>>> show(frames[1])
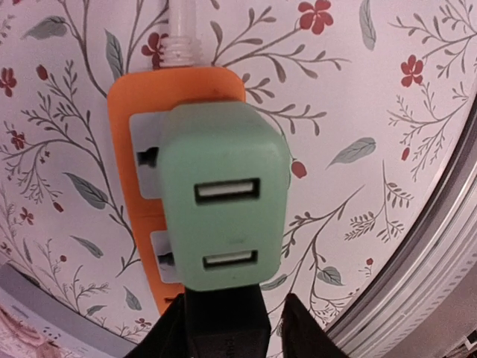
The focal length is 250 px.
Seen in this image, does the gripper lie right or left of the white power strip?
right

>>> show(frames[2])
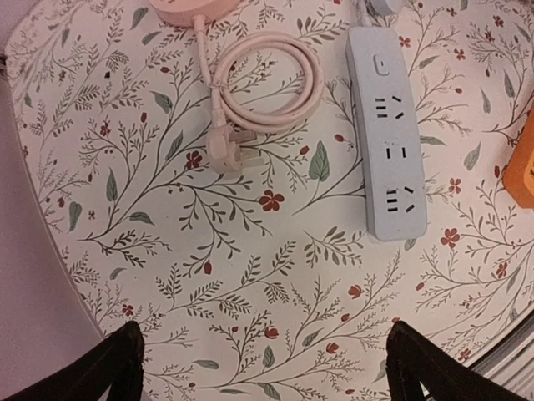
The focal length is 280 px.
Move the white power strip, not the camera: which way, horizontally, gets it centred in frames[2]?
left

